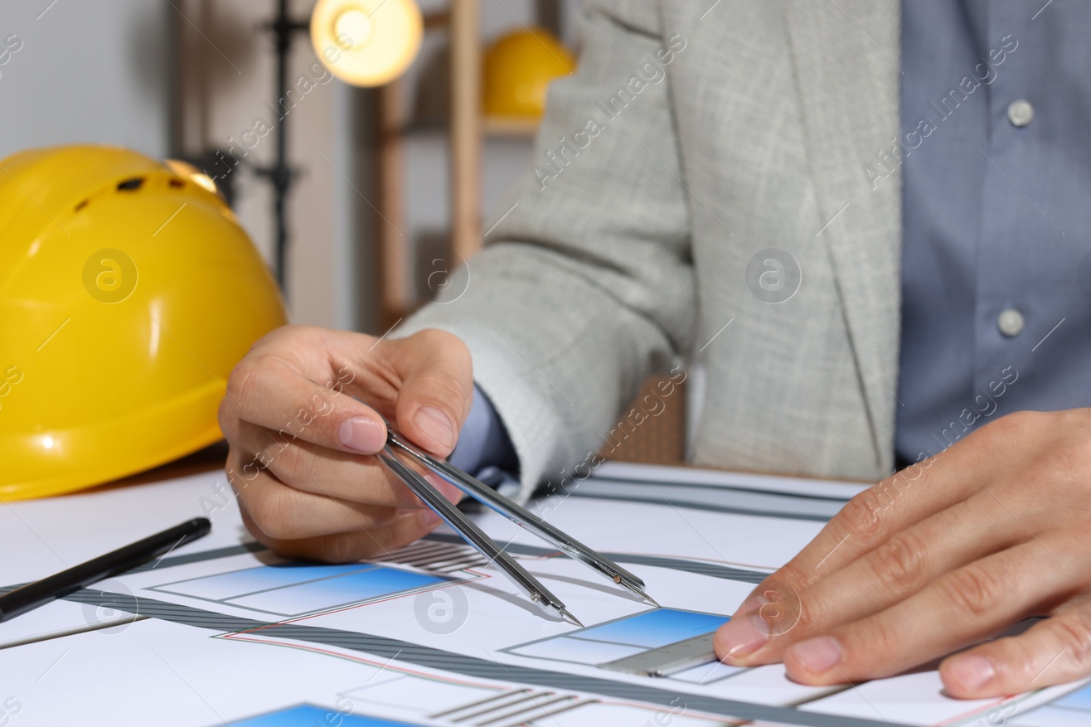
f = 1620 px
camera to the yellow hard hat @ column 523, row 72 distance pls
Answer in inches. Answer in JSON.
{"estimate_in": 117.6}

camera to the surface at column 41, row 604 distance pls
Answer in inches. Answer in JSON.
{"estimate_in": 33.4}

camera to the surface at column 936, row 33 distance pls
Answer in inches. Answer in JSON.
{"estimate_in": 52.2}

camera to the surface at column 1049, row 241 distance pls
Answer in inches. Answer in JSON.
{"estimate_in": 49.9}

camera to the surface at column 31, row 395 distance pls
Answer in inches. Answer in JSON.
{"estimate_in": 44.7}

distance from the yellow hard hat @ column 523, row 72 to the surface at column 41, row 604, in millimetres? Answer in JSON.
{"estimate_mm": 2276}

